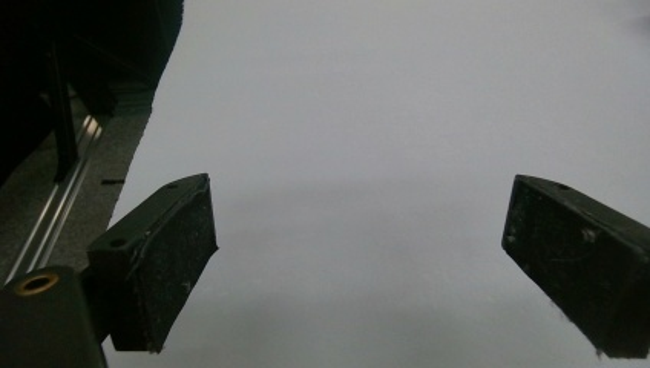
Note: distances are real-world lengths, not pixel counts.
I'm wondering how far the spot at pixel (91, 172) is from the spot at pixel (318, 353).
About 1.236m apart.
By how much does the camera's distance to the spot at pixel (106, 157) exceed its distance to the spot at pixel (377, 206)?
The spot at pixel (106, 157) is 0.963m farther back.
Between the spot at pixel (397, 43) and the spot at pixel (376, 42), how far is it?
Just about 0.017m.
